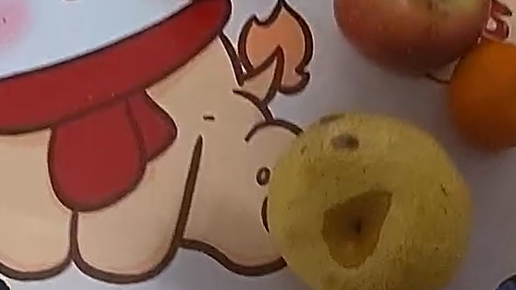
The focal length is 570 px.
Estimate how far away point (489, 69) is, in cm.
21.0
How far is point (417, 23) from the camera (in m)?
0.21
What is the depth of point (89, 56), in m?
0.26
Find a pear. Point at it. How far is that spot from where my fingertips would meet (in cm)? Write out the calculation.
Where the fingertips would meet: pixel (243, 266), depth ≈ 13.1 cm
Pear: pixel (370, 208), depth ≈ 17.7 cm
Ahead = object depth − fingertip depth = 17.7 − 13.1 = 4.6 cm
Right of the fingertips ≈ 4.0 cm
Down from the fingertips ≈ -0.6 cm
Straight-line distance = √(ahead² + right² + down²) = √(4.6² + 4.0² + (-0.6)²) = 6.1 cm
